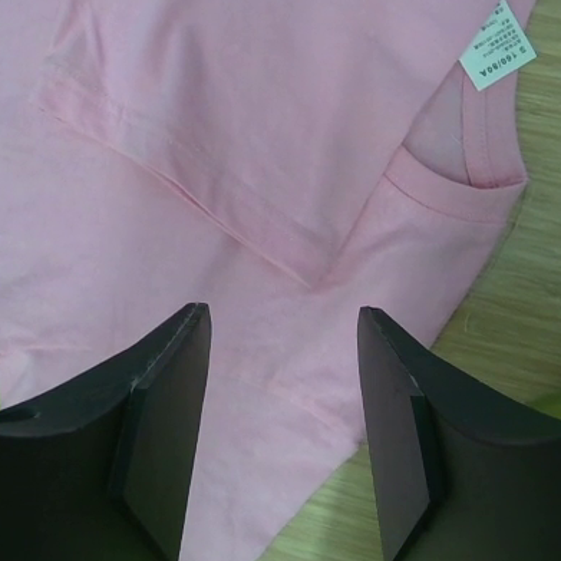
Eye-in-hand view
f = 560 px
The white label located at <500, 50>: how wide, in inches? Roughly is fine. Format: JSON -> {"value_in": 1}
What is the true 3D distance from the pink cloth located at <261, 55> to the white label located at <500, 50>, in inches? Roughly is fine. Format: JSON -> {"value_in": 4}
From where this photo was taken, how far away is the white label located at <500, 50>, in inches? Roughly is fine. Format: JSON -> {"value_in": 10}
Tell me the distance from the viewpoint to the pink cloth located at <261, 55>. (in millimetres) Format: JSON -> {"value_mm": 275}
